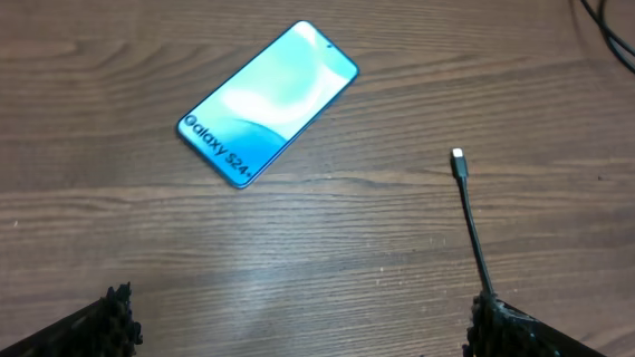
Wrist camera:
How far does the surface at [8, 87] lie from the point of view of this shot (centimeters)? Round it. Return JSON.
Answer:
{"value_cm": 26}
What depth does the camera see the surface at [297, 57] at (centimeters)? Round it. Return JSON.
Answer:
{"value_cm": 32}
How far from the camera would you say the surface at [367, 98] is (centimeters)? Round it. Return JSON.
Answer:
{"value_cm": 34}
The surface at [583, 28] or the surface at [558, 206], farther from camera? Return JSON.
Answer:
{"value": "surface at [583, 28]"}
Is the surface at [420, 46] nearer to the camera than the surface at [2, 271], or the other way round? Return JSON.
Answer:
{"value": "surface at [2, 271]"}
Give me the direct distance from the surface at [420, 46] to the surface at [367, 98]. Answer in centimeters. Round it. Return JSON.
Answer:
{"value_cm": 9}
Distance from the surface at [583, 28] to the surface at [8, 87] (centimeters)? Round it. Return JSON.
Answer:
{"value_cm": 58}
